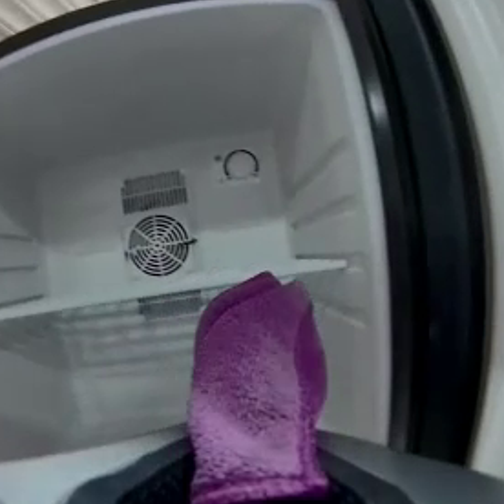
The breadth of the round fan vent @ (157, 241) is about 7.9 centimetres.
The z-distance from the camera to the fridge @ (243, 125) is 30.8 centimetres.
The distance between the lens and the purple cloth @ (260, 369) is 9.3 centimetres.
